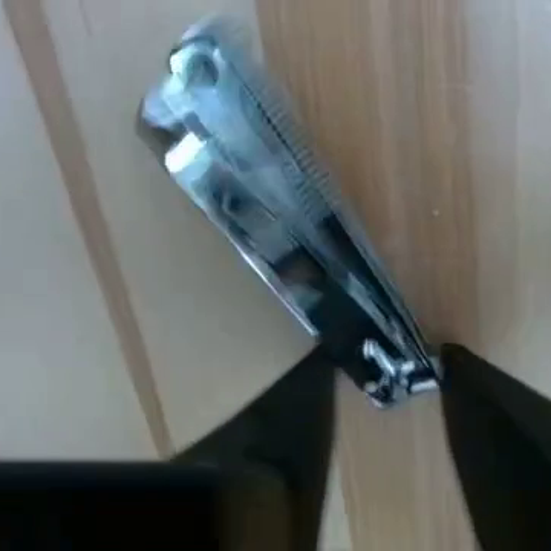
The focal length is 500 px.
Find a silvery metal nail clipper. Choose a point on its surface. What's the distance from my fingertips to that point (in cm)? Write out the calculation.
Where the fingertips would meet: pixel (388, 363), depth ≈ 10.9 cm
Silvery metal nail clipper: pixel (238, 158), depth ≈ 7.5 cm
Ahead = object depth - fingertip depth = 7.5 - 10.9 = -3.4 cm
Right of the fingertips ≈ -2.6 cm
Down from the fingertips ≈ -3.7 cm
Total distance = √(ahead² + right² + down²) = √((-3.4)² + (-2.6)² + (-3.7)²) = 5.7 cm
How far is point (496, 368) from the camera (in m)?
0.090
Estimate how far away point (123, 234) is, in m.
0.084
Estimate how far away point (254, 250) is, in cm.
8.0
